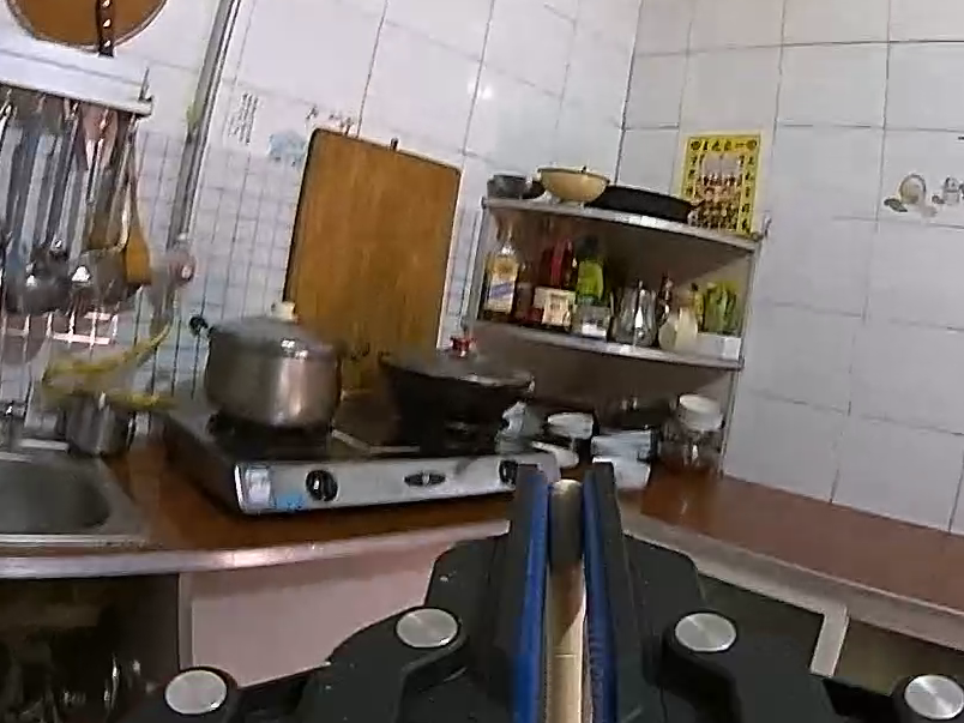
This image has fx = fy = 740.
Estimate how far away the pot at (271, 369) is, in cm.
119.9
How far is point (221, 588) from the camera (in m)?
0.920
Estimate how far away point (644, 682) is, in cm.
7.2
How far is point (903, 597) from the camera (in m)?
1.092
